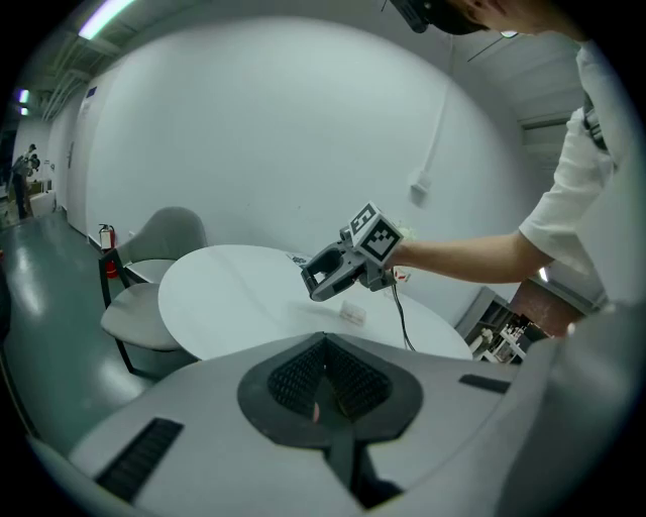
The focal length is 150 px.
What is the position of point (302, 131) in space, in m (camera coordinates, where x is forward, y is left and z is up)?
(0.596, 0.098, 0.596)

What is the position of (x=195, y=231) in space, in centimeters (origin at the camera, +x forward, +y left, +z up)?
(61.4, 62.6, 12.7)

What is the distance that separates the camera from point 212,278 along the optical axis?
355mm

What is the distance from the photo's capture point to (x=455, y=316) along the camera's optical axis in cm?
96.4

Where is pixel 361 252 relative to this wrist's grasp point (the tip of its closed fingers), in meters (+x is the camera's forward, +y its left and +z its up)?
(0.120, -0.052, 0.061)

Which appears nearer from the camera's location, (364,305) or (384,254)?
(384,254)

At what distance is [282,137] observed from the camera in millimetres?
600

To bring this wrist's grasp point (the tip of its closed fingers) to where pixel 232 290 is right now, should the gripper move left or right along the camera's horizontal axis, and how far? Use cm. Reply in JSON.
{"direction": "left", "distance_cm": 23.9}

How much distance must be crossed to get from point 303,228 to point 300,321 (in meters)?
0.491

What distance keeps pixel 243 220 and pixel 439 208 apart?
1076mm

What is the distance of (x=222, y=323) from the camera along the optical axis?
256 millimetres

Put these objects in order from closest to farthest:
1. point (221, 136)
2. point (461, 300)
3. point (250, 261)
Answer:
point (250, 261)
point (221, 136)
point (461, 300)

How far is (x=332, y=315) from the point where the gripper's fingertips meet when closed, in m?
0.334

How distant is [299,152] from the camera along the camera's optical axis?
63.0 cm

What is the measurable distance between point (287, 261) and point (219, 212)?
0.461 m

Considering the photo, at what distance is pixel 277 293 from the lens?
419mm

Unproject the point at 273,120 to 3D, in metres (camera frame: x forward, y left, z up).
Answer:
(0.568, 0.241, 0.662)

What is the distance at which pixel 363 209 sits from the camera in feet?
0.870

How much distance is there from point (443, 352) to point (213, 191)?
1244 mm

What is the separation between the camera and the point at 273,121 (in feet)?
1.868

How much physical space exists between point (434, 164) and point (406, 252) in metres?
0.772

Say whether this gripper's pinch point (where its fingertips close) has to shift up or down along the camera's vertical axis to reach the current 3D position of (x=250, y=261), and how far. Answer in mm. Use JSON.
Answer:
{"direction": "up", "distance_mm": 41}

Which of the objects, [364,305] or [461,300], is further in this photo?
[461,300]

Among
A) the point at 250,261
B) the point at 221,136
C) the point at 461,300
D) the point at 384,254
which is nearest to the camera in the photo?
the point at 384,254

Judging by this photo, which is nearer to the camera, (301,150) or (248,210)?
(301,150)

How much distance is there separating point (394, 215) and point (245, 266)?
725 mm

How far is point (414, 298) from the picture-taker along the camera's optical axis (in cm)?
87.5
